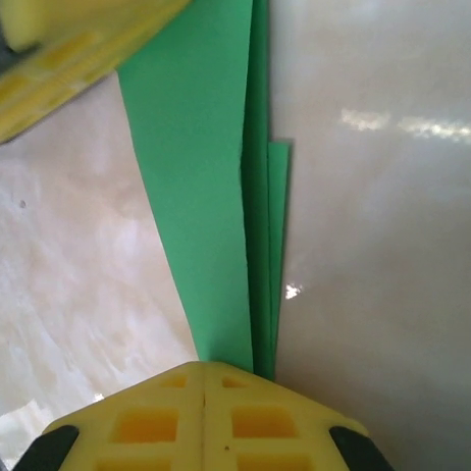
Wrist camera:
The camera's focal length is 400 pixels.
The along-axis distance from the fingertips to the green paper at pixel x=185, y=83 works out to 2.2cm.
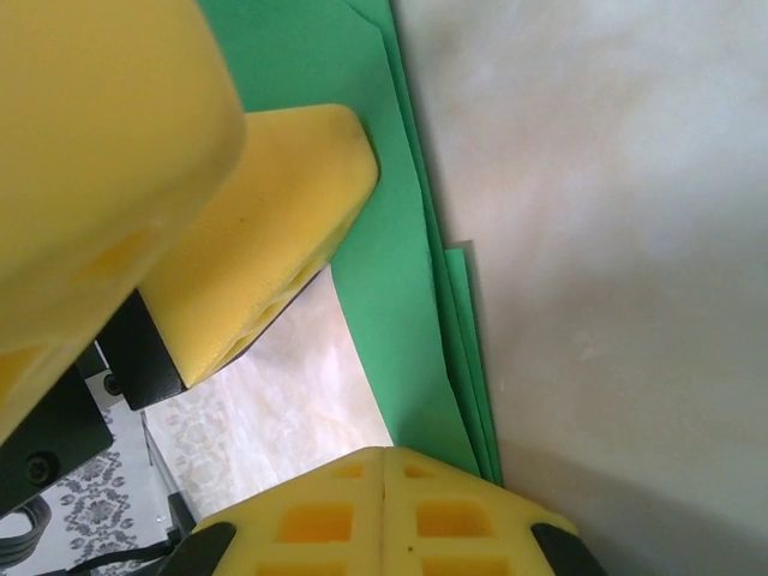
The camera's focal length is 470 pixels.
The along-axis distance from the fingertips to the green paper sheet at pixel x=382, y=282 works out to 1.9cm.
